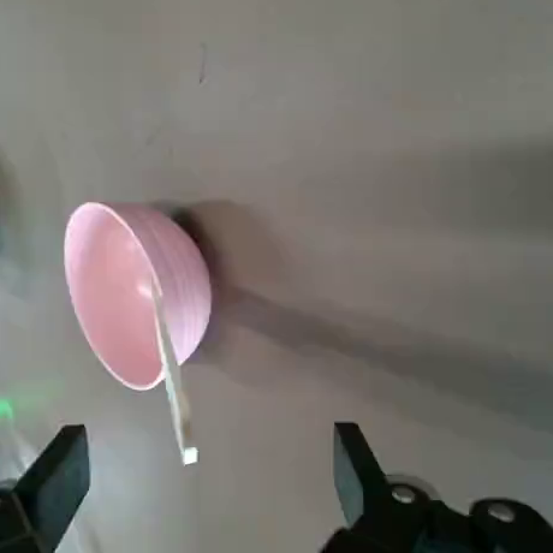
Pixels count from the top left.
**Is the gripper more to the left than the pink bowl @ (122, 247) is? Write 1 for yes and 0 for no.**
0

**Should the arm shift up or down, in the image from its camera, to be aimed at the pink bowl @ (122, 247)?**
up

